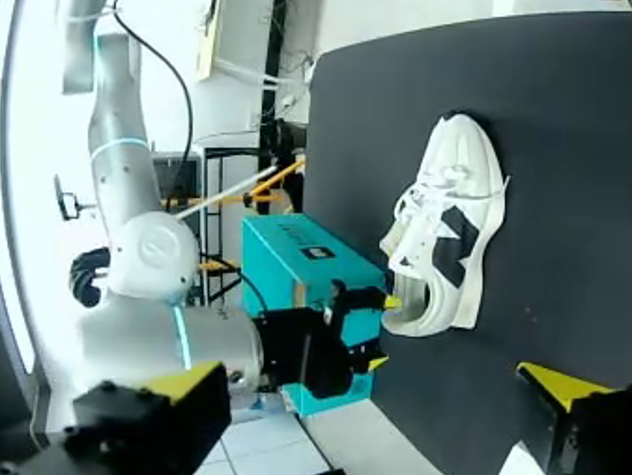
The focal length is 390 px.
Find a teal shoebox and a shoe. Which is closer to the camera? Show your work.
Teal shoebox: pixel (292, 259), depth: about 70.5 cm
Shoe: pixel (451, 212), depth: about 47.2 cm
Depths: 47.2 < 70.5
Closer to the camera: shoe
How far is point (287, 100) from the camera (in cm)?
312.6
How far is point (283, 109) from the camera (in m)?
3.20
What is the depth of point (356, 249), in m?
0.78
